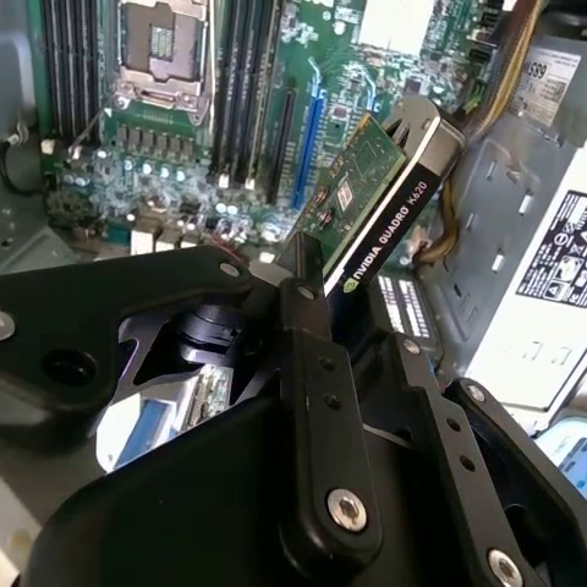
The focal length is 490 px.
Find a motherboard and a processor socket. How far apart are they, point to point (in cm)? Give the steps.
Motherboard: at (197, 116), depth ≈ 36.5 cm
Processor socket: at (164, 33), depth ≈ 33.5 cm
Offset in the image plane ≈ 5.1 cm
Depth offset = 36.5 - 33.5 = 3.0 cm
Distance = √(offset in the image plane² + depth offset²) = √(5.1² + 3.0²) = 5.9 cm
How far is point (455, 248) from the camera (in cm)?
36.7
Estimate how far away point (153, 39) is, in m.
0.34
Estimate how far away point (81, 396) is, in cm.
6.5
